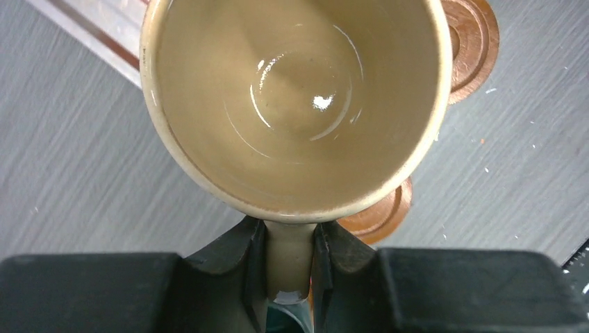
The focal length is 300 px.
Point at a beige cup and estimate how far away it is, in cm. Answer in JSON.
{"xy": [297, 86], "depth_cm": 14.1}
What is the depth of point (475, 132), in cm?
29.1
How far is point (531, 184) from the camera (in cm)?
29.7
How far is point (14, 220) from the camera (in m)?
0.31
